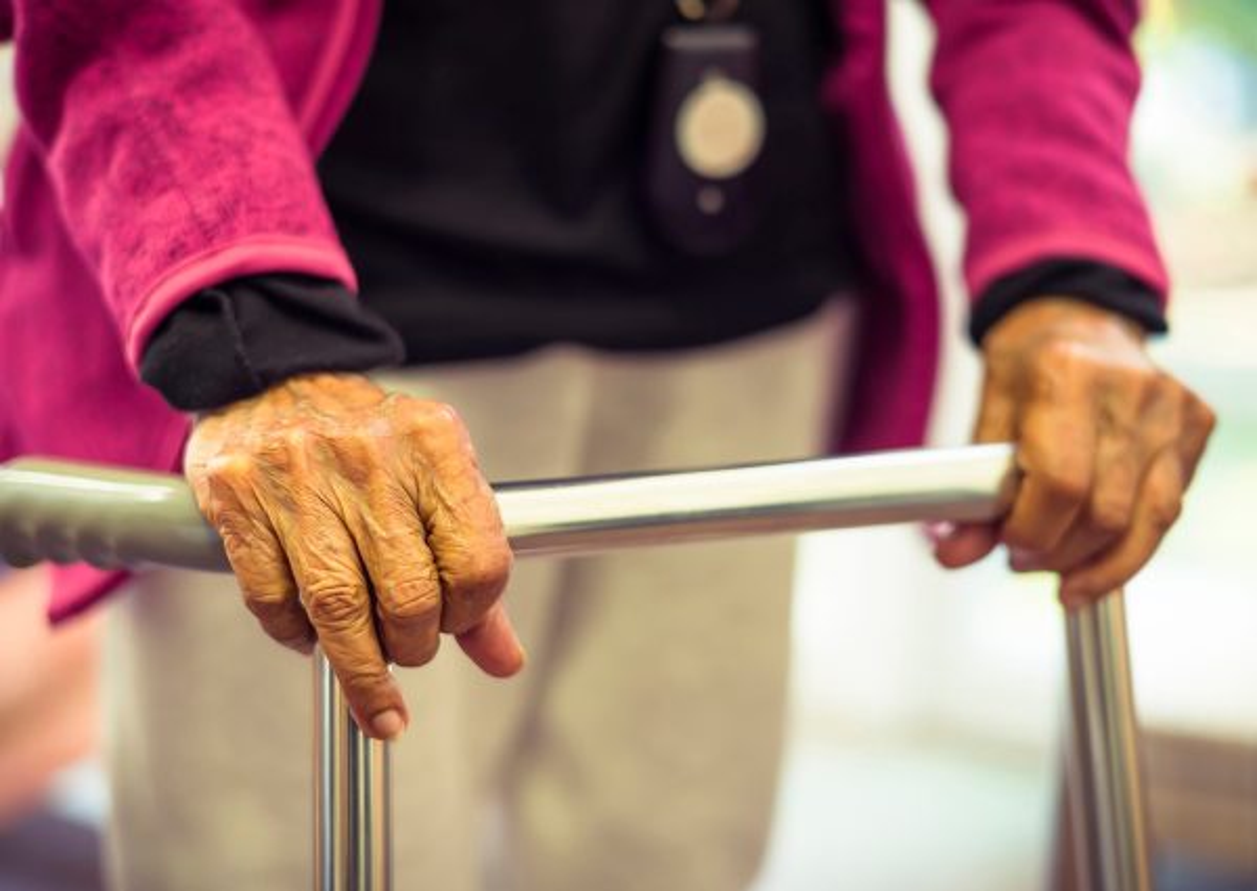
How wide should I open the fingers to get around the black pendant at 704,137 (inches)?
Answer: 2.1in wide.
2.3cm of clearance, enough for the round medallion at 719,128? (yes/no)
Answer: No.
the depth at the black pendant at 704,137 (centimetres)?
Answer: Maybe 110.6cm.
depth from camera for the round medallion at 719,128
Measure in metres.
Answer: 1.116m or so.
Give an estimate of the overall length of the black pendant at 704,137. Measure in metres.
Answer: My estimate is 0.108m.
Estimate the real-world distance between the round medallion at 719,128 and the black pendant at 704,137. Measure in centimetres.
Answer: About 1.3cm apart.
